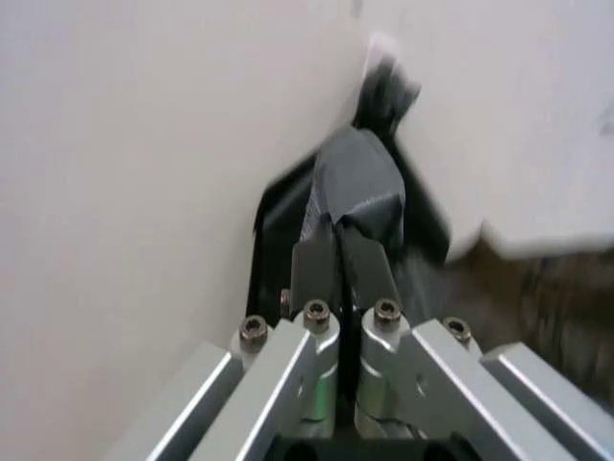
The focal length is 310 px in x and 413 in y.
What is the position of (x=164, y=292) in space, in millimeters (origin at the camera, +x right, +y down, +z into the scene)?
(-188, 61, 408)

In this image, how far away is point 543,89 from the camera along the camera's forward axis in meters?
0.537

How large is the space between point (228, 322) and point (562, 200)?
0.654 meters

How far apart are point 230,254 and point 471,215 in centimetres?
41.2

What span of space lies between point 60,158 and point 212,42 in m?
0.194

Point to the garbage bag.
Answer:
(356, 182)

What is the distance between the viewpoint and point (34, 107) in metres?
0.321

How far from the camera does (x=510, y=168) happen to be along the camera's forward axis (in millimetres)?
553

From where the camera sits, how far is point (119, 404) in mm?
420

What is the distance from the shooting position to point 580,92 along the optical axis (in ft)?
1.857

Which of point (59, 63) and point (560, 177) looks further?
point (560, 177)

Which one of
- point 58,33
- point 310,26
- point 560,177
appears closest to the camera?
point 58,33

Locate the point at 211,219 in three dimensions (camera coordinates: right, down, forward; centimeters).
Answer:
(-12.5, -1.0, 40.8)

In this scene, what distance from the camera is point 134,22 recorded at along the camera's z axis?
33.4cm

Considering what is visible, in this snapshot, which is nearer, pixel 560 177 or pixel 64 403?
pixel 64 403

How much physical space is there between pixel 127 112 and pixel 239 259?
0.189 m

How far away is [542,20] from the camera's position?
50.4cm

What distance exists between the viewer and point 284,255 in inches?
16.03
